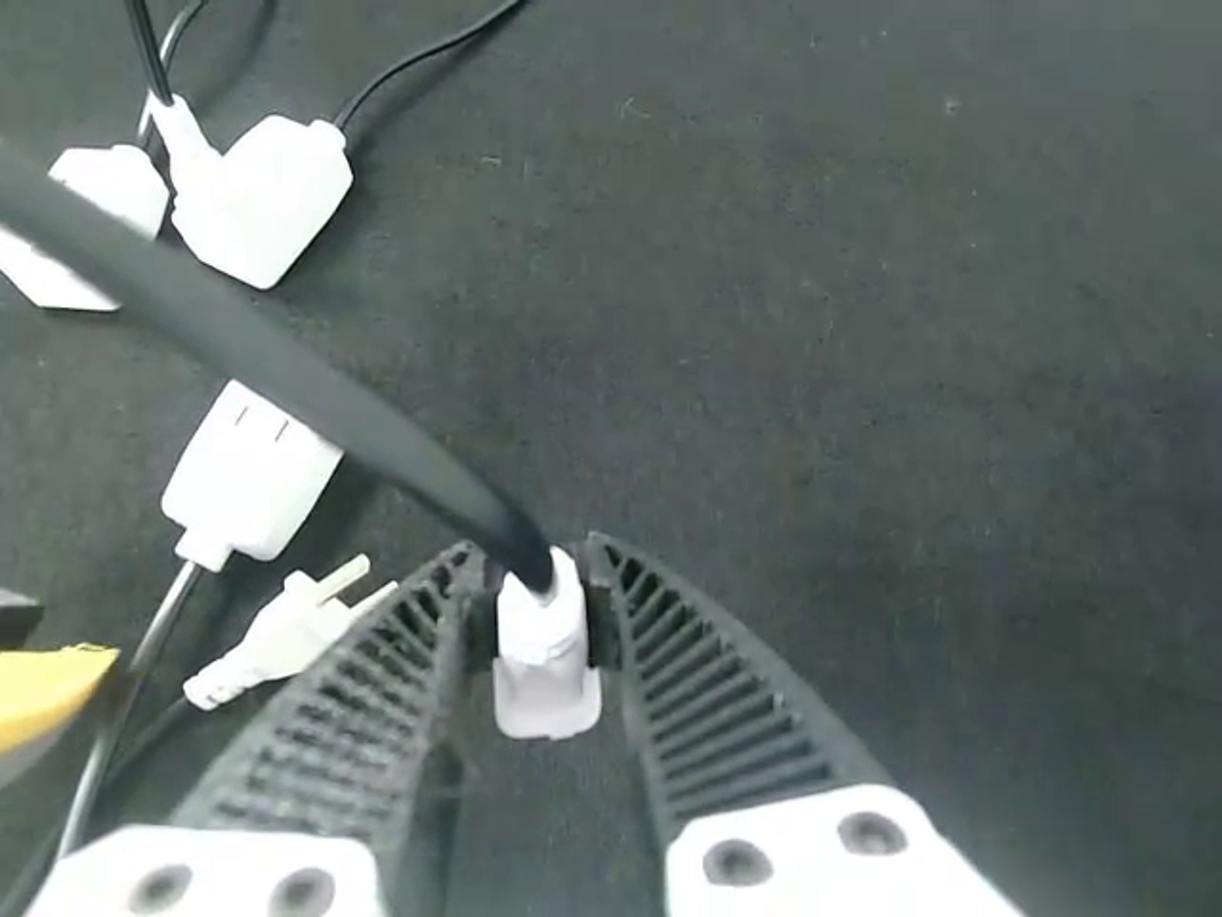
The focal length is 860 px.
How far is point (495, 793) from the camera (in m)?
0.19
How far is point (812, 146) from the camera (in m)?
0.27
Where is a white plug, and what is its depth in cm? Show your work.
Location: (294, 629)
Edge pixels: (201, 707), (367, 561)
Apparent size = √((367 - 201)² + (707 - 561)²) = 221 px
Actual size ≈ 5.1 cm
Distance from the camera = focal length × actual size / apparent size = 860 × 5.1 / 221 = 19.8 cm
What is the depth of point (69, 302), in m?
0.25
